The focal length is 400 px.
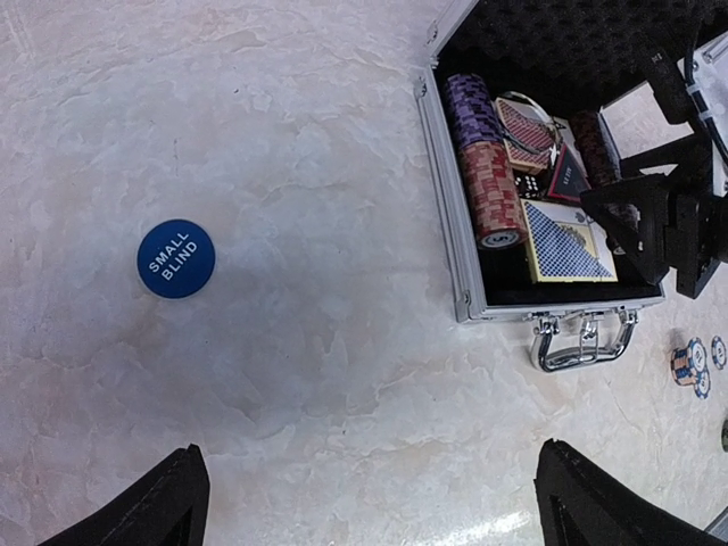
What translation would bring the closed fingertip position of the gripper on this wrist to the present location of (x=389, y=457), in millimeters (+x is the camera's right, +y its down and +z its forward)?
(13, 57, 124)

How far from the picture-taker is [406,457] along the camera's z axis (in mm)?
220

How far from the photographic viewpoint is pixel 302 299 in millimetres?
236

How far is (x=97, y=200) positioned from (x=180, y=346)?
0.113m

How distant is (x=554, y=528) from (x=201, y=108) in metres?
0.308

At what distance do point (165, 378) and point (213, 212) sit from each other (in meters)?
0.105

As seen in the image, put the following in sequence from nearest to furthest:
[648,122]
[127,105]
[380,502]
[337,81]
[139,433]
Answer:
[139,433] < [380,502] < [127,105] < [337,81] < [648,122]

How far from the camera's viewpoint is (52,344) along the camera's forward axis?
184 mm

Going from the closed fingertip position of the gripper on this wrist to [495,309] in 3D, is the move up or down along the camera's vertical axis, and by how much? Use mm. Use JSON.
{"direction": "up", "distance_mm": 29}

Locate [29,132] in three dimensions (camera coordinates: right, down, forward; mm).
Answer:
(-256, -107, 217)

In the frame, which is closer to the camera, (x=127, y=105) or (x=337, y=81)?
(x=127, y=105)

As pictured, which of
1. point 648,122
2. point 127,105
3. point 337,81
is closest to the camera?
point 127,105

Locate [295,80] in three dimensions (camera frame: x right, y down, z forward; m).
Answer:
(-0.056, -0.153, 0.291)

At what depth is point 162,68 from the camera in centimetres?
26.3

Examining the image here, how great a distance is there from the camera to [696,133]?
0.156m

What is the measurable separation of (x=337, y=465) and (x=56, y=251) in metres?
0.216

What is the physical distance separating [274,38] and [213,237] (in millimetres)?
195

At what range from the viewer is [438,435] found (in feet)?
0.754

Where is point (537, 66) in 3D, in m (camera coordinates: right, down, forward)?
(0.157, -0.189, 0.311)

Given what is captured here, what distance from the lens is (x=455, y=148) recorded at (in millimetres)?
279

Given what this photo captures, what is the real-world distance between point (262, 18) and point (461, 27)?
0.586 feet

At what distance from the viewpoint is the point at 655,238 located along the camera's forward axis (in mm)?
188

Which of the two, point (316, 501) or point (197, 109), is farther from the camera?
point (197, 109)

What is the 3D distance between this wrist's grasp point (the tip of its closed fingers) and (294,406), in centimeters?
12.9

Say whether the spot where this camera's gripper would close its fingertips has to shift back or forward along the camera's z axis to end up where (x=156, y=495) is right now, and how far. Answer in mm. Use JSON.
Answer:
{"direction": "back", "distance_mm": 25}

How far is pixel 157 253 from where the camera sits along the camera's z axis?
0.218m
